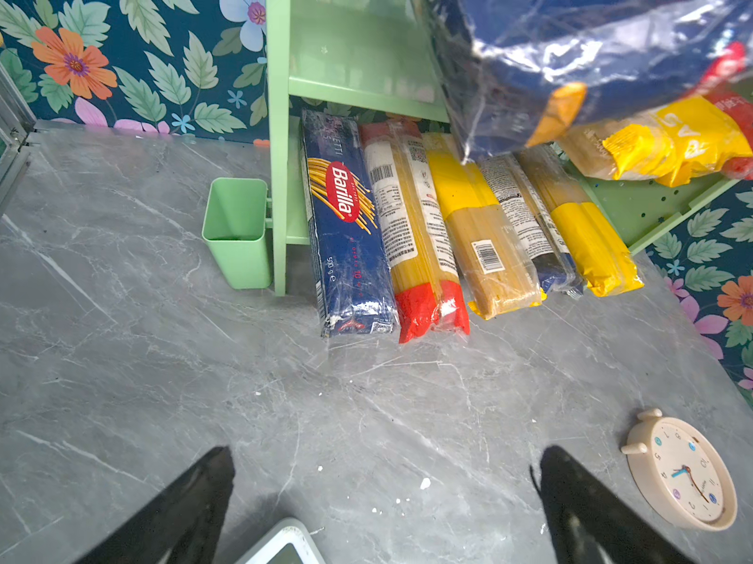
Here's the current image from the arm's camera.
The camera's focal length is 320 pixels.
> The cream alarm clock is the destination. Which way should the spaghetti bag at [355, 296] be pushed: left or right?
right
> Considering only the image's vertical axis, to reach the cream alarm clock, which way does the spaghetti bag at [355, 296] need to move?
down
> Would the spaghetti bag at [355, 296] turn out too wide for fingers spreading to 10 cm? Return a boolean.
false
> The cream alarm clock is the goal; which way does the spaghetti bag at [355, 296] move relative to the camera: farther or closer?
farther
